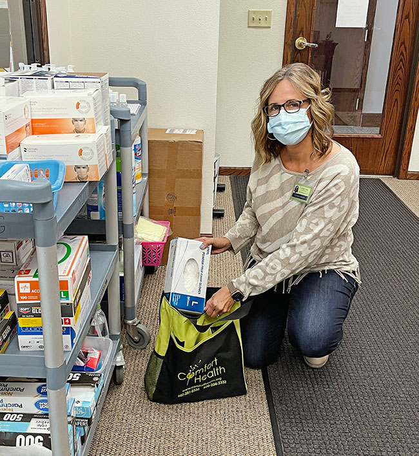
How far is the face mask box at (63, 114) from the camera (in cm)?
129.1
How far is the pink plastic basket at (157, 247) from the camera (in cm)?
240.4
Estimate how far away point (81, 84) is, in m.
1.445
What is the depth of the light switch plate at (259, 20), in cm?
369.1
